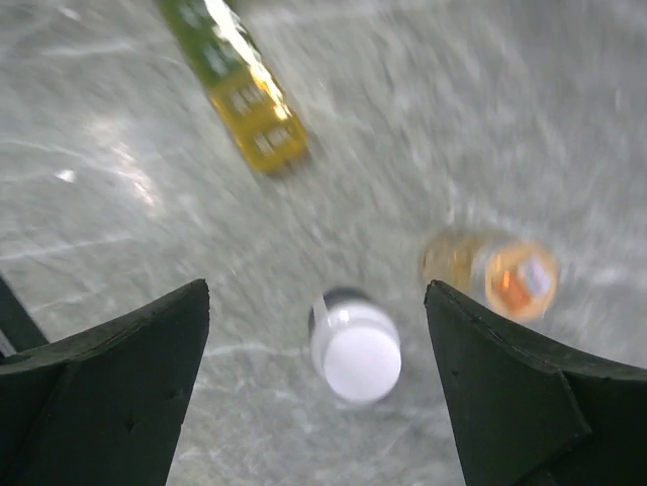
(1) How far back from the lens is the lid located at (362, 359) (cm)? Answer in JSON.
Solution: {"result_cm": 19.2}
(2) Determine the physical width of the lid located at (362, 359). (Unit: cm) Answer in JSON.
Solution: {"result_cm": 3.8}
